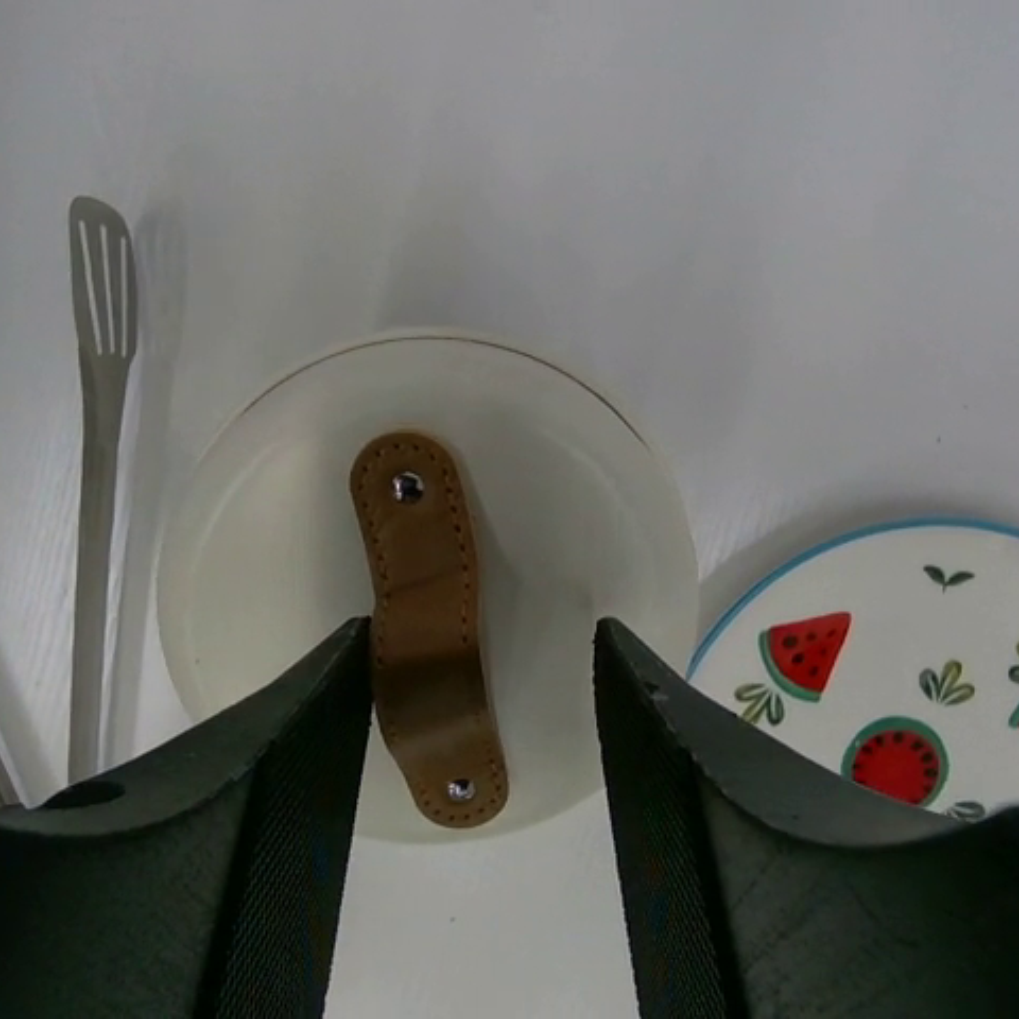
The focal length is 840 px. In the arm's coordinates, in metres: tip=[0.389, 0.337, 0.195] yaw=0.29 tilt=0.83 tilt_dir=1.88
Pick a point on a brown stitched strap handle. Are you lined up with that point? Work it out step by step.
Brown stitched strap handle: pixel (429, 691)
Spot straight below the gripper: (478, 629)
Offset right in the picture ≈ -0.008 m
Offset up in the picture ≈ -0.010 m
Picture right, in the arm's axes = (cos(yaw), sin(yaw)) = (cos(0.29), sin(0.29)) = (0.958, 0.286)
Picture up, in the arm's axes = (-sin(yaw), cos(yaw)) = (-0.286, 0.958)
Move = offset right · picture right + offset up · picture up = -0.008 · (0.958, 0.286) + (-0.010) · (-0.286, 0.958) = (-0.005, -0.012) m
New position = tip + move = (0.389, 0.337) + (-0.005, -0.012) = (0.384, 0.325) m
Distance to move = √((-0.005)² + (-0.012)²) = 0.013 m
Lined up (within 0.02 m)? 0.013 < 0.02, so yes
